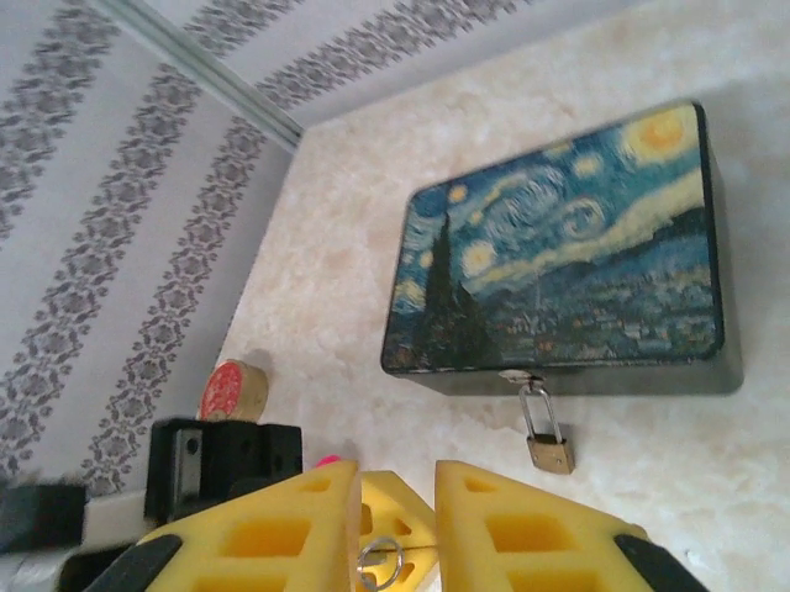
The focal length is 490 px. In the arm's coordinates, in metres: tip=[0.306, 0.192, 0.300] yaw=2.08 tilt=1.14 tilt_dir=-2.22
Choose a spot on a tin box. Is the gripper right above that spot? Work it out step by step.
Tin box: pixel (568, 246)
Where the gripper would land: (719, 548)
Offset right in the image ≈ -0.020 m
Offset up in the image ≈ 0.182 m
Image right, in the arm's axes = (cos(yaw), sin(yaw)) = (cos(2.08), sin(2.08)) = (-0.487, 0.873)
Image up, in the arm's axes = (-sin(yaw), cos(yaw)) = (-0.873, -0.487)
Move = offset right * image right + offset up * image up = -0.020 * (-0.487, 0.873) + 0.182 * (-0.873, -0.487) = (-0.149, -0.106) m
Target = tip + move = (0.306, 0.192) + (-0.149, -0.106) = (0.157, 0.086) m
Length of the move = sqrt((-0.149)^2 + (-0.106)^2) = 0.183 m
Lined up (within 0.02 m)? 0.183 >= 0.02, so no
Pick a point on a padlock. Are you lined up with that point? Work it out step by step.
Padlock: pixel (547, 442)
Where the gripper would land: (719, 548)
Offset right in the image ≈ -0.084 m
Offset up in the image ≈ 0.072 m
Image right, in the arm's axes = (cos(yaw), sin(yaw)) = (cos(2.08), sin(2.08)) = (-0.487, 0.873)
Image up, in the arm's axes = (-sin(yaw), cos(yaw)) = (-0.873, -0.487)
Move = offset right * image right + offset up * image up = -0.084 * (-0.487, 0.873) + 0.072 * (-0.873, -0.487) = (-0.022, -0.108) m
Target = tip + move = (0.306, 0.192) + (-0.022, -0.108) = (0.284, 0.084) m
Length of the move = sqrt((-0.022)^2 + (-0.108)^2) = 0.110 m
Lined up (within 0.02 m)? 0.110 >= 0.02, so no
